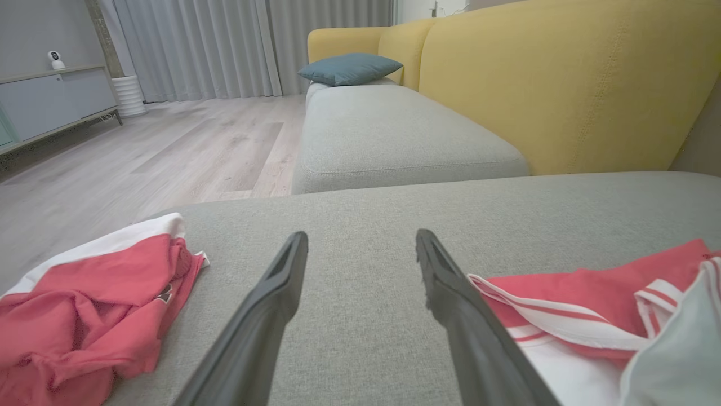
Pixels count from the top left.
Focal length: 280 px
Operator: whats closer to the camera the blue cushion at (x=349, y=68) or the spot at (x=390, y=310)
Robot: the spot at (x=390, y=310)
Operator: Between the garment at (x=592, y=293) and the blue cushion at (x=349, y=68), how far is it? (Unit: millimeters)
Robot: around 1645 mm
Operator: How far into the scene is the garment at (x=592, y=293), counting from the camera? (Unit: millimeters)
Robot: around 182 mm
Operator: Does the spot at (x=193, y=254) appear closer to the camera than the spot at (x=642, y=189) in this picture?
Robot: yes
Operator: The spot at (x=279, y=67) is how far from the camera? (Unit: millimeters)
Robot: around 3327 mm
